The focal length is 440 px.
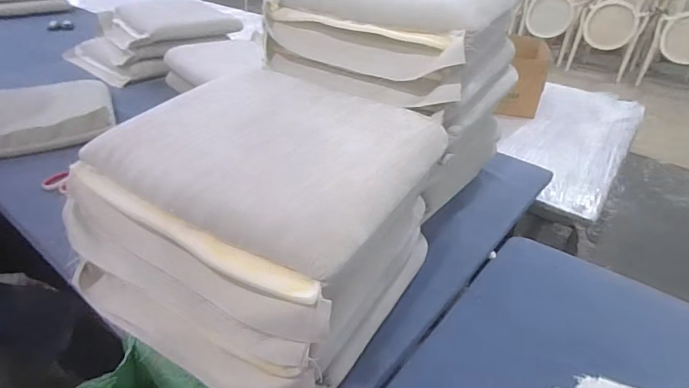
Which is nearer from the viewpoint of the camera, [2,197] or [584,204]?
[2,197]

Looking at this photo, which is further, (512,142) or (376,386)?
(512,142)

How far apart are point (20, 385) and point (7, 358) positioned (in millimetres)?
134

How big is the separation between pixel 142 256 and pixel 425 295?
481mm

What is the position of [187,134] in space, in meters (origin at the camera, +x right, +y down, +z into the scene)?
(-0.220, -0.083, 0.614)

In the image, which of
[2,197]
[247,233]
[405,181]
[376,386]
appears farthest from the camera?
[2,197]

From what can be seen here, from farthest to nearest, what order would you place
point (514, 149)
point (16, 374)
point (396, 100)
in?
1. point (514, 149)
2. point (16, 374)
3. point (396, 100)

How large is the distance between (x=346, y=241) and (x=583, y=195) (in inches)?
46.73

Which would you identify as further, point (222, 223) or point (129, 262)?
point (129, 262)

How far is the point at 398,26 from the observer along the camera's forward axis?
2.468ft

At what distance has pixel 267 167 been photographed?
558mm

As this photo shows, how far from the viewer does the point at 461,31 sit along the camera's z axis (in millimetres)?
694

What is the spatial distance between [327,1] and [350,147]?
40.9 centimetres

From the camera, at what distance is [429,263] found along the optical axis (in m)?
0.848

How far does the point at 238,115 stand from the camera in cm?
65.7

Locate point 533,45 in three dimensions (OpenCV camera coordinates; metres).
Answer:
(0.848, -0.665, 1.955)

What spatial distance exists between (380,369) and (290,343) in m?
0.243

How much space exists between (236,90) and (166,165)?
0.210 metres

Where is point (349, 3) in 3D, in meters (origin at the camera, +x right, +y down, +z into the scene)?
(0.010, -0.365, 0.834)

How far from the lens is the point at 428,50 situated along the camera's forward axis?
71.5 centimetres

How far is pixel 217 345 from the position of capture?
0.580m

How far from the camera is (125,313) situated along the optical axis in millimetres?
677

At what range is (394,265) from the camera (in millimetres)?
701
